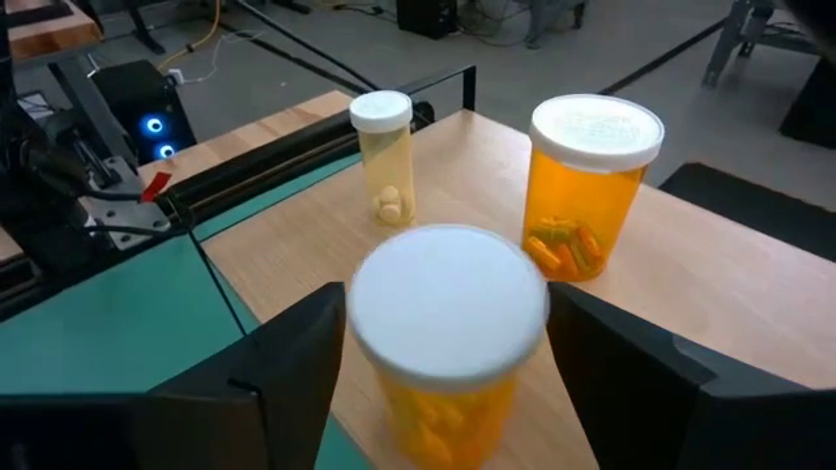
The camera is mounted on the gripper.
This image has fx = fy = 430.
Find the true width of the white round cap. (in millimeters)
43

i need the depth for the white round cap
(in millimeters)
85

